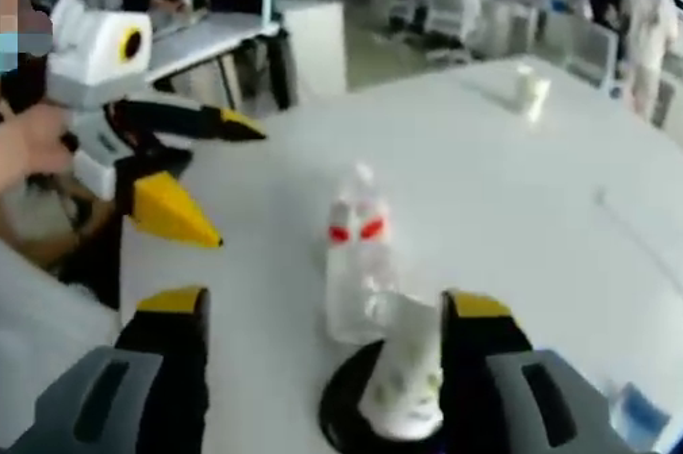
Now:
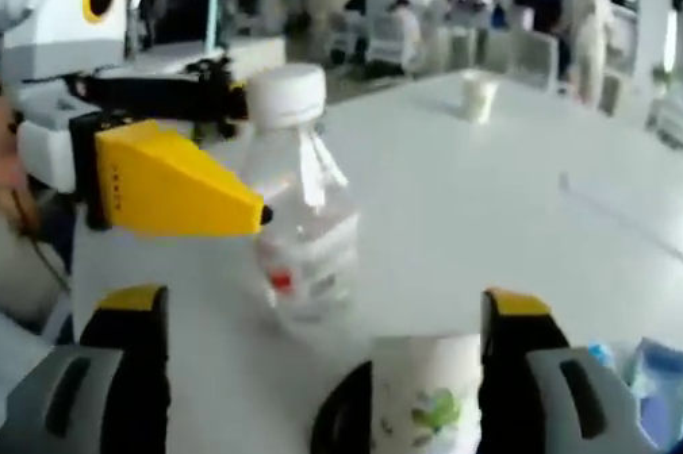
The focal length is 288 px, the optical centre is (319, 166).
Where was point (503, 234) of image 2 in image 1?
[529, 244]
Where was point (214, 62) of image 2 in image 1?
[269, 38]
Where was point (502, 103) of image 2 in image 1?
[553, 102]
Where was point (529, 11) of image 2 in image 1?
[590, 1]
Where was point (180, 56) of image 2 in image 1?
[235, 28]
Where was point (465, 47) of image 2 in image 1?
[525, 28]
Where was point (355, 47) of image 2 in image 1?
[414, 16]
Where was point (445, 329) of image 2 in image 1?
hidden
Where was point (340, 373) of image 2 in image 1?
[355, 352]
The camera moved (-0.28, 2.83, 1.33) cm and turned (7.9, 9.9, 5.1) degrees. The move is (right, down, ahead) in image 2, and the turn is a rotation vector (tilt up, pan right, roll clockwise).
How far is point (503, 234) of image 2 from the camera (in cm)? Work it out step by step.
In image 1: (529, 244)
Lens distortion: too large to triangulate
Depth by eye ≈ 24.7 cm
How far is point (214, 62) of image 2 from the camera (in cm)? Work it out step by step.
In image 1: (269, 38)
Lens distortion: too large to triangulate
Depth by eye ≈ 42.3 cm
